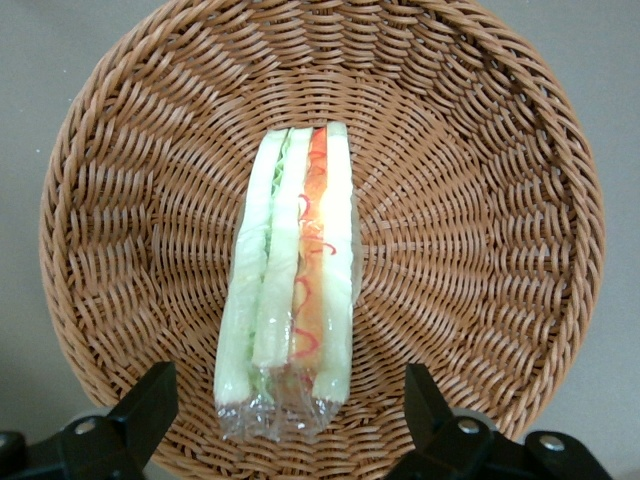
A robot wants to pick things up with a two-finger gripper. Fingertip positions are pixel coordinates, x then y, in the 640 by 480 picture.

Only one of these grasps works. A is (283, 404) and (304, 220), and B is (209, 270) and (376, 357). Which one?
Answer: B

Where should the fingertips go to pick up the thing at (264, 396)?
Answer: [[214, 279], [375, 290]]

